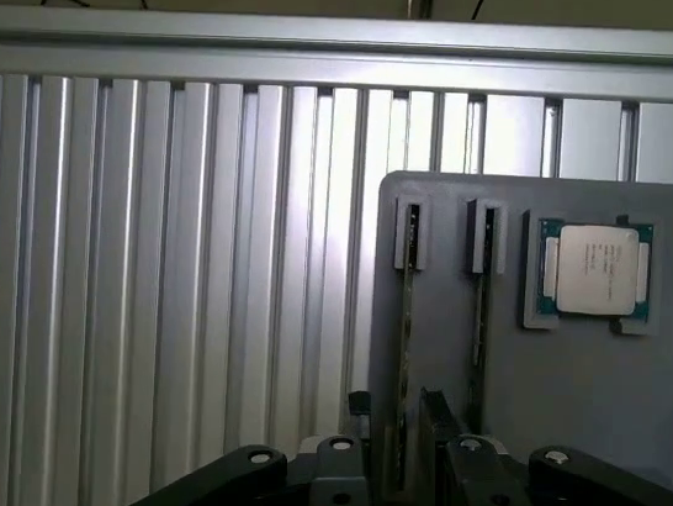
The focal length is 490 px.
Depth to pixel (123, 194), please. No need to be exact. 27 centimeters
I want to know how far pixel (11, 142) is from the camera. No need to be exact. 27 centimeters
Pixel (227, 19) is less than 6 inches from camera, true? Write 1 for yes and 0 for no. 0
